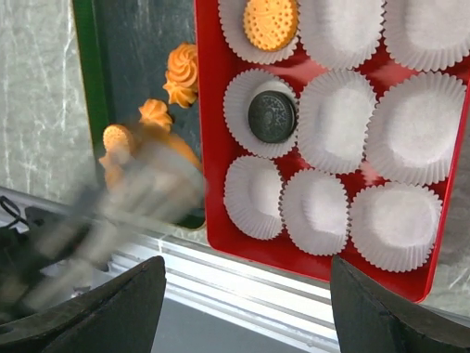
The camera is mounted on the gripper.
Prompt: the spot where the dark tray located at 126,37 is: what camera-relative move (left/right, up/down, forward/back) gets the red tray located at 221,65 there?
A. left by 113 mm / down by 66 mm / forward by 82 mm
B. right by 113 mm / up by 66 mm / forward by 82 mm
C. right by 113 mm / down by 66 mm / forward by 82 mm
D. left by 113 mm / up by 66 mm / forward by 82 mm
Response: D. left by 113 mm / up by 66 mm / forward by 82 mm

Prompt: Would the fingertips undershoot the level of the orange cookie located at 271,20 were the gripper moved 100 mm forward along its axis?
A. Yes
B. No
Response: A. Yes

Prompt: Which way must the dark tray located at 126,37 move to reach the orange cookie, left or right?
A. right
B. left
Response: A. right

